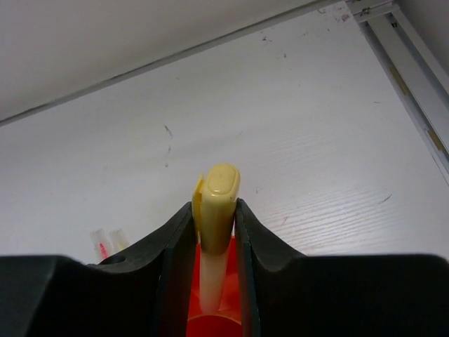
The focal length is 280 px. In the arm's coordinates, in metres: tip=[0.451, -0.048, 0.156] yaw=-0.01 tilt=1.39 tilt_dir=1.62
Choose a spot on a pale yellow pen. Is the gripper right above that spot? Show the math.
Pale yellow pen: pixel (218, 192)
Going straight down, the gripper lands at: (216, 206)
Error right in the picture ≈ 0.014 m
Error up in the picture ≈ -0.009 m, after correcting for the viewing angle (in raw pixels, the point is above the landing spot)
Picture right, in the arm's axes = (cos(yaw), sin(yaw)) = (cos(-0.01), sin(-0.01)) = (1.000, -0.010)
Picture up, in the arm's axes = (-sin(yaw), cos(yaw)) = (0.010, 1.000)
Move = error right × picture right + error up × picture up = 0.014 × (1.000, -0.010) + (-0.009) × (0.010, 1.000) = (0.014, -0.009) m
New position = tip + move = (0.451, -0.048) + (0.014, -0.009) = (0.465, -0.057) m
Distance to move = √(0.014² + (-0.009)²) = 0.017 m
Lined up (within 0.02 m)? 0.017 < 0.02, so yes
